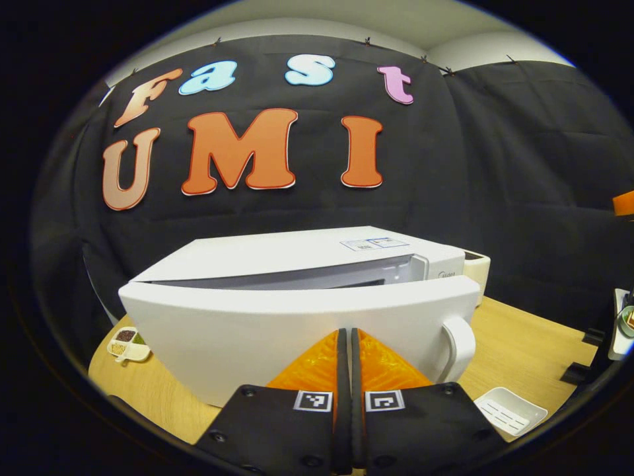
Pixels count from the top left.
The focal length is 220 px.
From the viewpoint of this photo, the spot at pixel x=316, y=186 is 63.1 cm away.
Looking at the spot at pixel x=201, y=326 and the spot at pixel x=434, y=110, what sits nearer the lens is the spot at pixel x=201, y=326.
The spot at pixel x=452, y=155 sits 74.7 cm from the camera.
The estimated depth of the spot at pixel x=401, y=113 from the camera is 67.4 cm.
